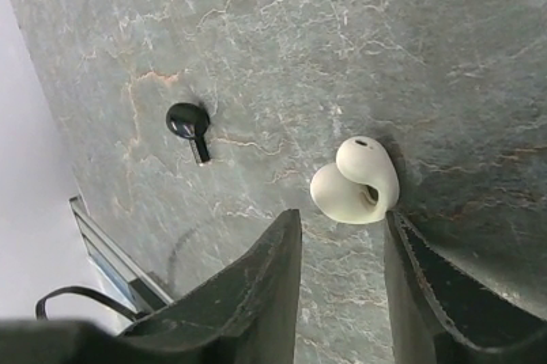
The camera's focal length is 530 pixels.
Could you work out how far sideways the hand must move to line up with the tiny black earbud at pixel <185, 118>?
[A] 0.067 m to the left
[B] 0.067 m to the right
A
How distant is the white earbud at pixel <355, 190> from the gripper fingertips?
0.010 m
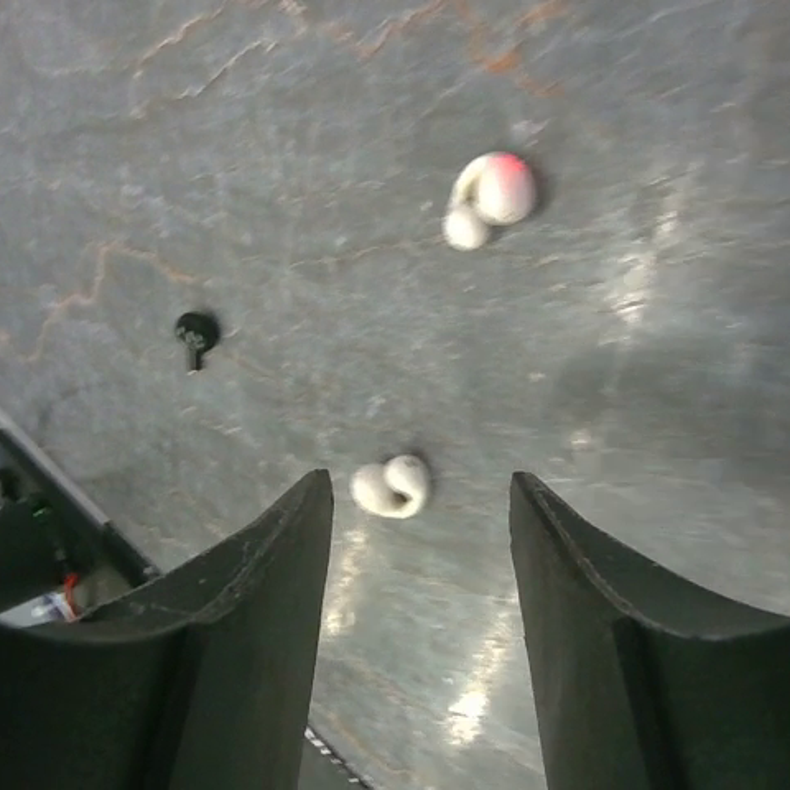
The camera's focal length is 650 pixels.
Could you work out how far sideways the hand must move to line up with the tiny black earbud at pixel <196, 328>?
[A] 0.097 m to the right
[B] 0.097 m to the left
B
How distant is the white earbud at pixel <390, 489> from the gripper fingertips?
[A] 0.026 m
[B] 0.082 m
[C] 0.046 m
B
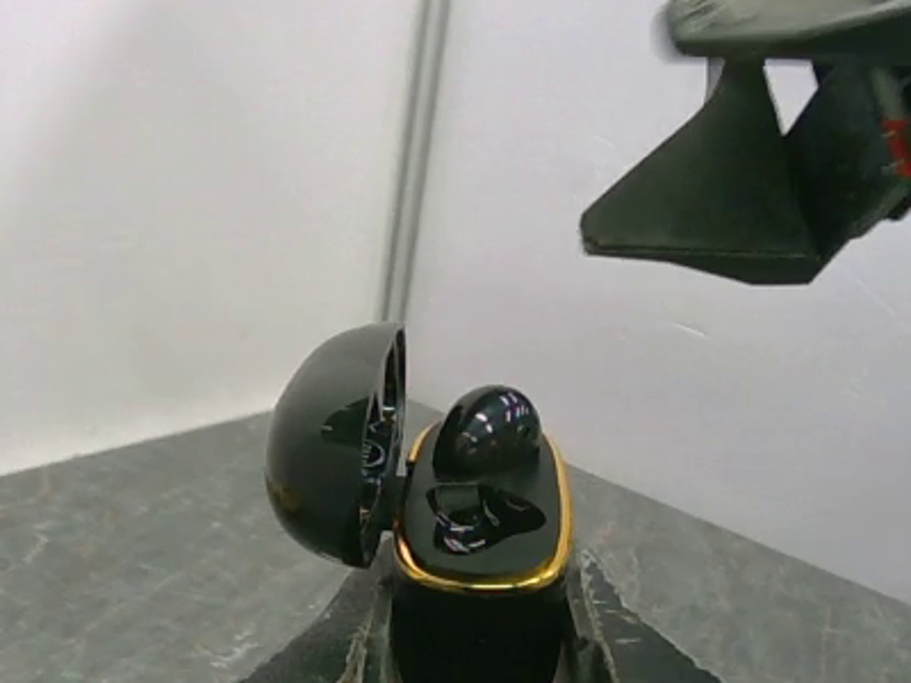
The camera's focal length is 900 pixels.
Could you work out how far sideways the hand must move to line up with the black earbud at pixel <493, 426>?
0.001 m to the right
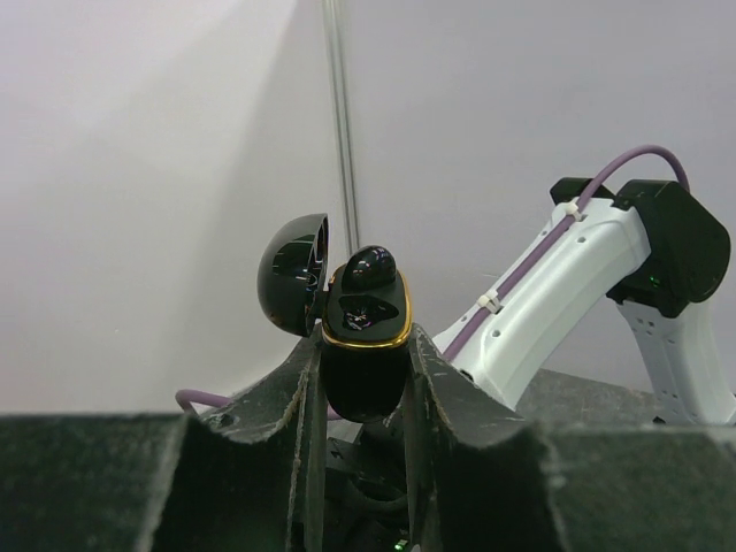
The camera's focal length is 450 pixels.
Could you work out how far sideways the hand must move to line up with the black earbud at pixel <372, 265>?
0.001 m to the right
